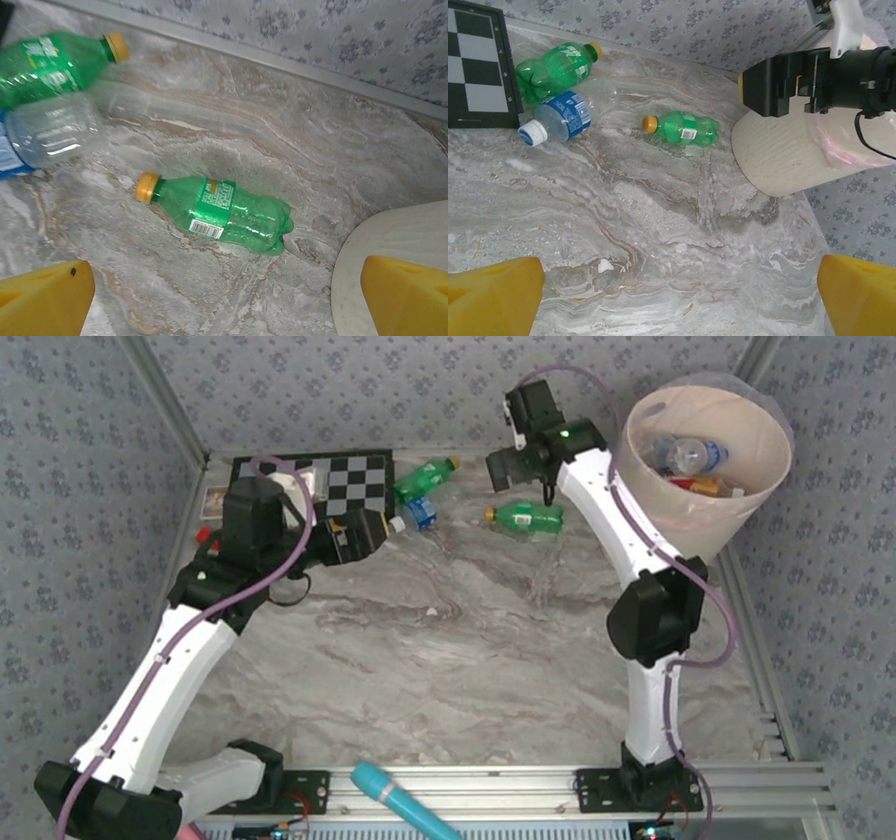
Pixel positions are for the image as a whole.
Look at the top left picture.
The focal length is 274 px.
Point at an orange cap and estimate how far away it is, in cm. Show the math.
Position in the image: (147, 187)
Endpoints: (140, 200), (151, 172)
Size in the image = sqrt((151 - 140)**2 + (200 - 172)**2) = 30 px
Physical size ~ 2.9 cm
Distance from the camera = focal length * physical size / size in the image = 274 * 2.9 / 30 = 26.5 cm
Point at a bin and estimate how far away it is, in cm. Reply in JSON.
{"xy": [366, 245], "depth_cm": 29.4}
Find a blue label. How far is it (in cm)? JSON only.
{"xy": [10, 152], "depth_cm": 24.0}
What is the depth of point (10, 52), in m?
0.26
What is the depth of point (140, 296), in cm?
28.6
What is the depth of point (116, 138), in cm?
31.6
